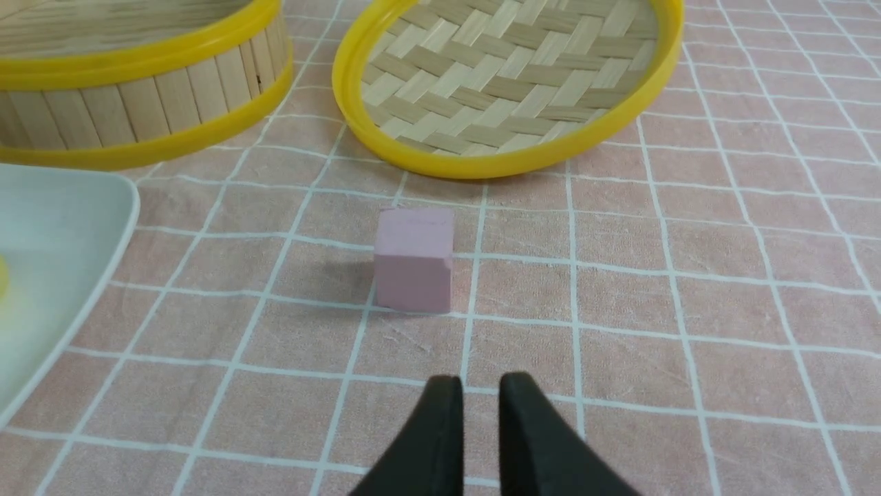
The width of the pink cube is 0.033 metres.
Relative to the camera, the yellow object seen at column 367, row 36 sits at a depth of 0.453 metres.
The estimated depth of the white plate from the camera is 0.314 metres.
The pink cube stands 0.036 metres high.
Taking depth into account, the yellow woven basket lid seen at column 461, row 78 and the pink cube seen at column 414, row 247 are 0.198 metres apart.
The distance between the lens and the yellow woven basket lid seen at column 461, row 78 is 0.428 metres.
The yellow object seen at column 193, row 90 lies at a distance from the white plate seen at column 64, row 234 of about 0.110 metres.
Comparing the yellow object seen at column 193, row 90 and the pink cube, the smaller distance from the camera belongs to the pink cube.
